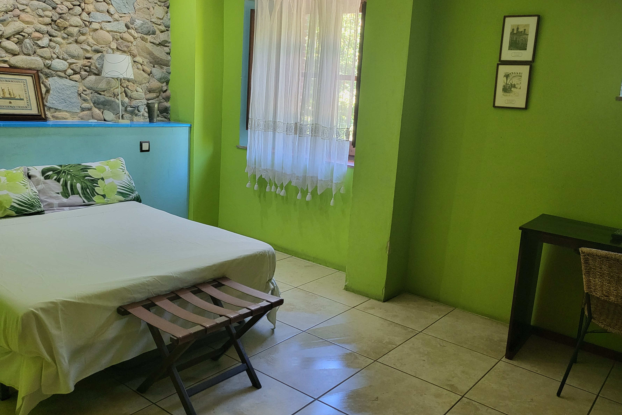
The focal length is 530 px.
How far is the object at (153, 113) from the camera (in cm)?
446.8
